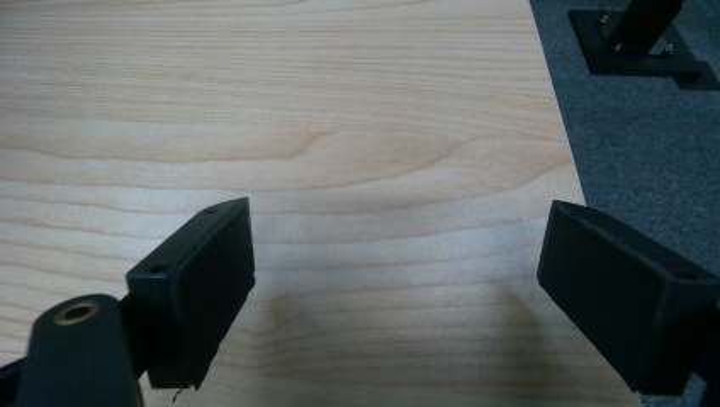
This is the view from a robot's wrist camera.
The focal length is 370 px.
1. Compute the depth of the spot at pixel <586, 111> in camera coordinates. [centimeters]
98.6
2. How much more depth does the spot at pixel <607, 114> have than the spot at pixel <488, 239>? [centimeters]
86.3
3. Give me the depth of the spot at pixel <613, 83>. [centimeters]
104.0
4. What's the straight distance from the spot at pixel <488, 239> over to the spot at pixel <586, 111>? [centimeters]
107.5
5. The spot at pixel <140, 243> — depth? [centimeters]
11.8
